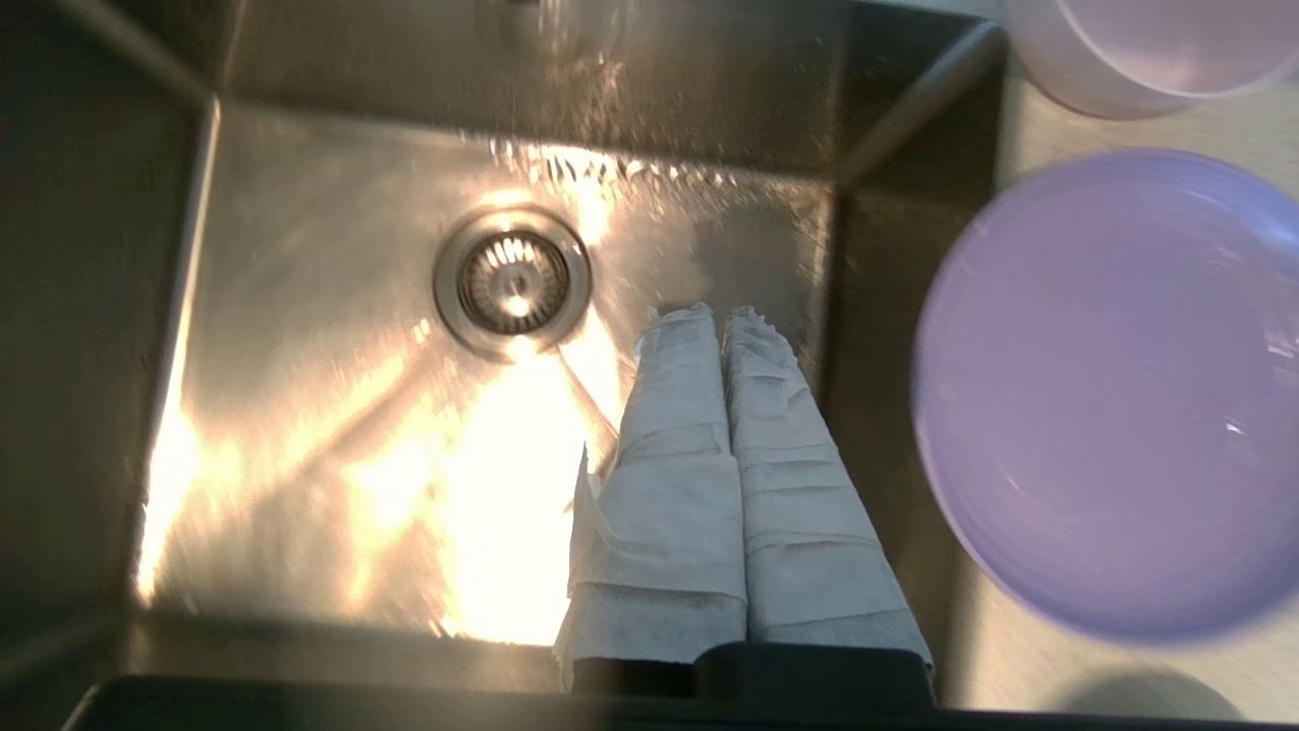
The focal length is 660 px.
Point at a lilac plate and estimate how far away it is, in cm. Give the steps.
Position in the image: (1116, 396)
Edge pixels: (1105, 153), (1105, 638)
Apparent span = 638 − 153 = 485 px
Physical span ≈ 20.2 cm
Distance from the camera = focal length × physical span / apparent span = 660 × 20.2 / 485 = 27.5 cm
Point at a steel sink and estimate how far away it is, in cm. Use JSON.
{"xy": [305, 426], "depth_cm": 48.2}
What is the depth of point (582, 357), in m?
0.500
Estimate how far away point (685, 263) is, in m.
0.510
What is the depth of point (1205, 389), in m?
0.283
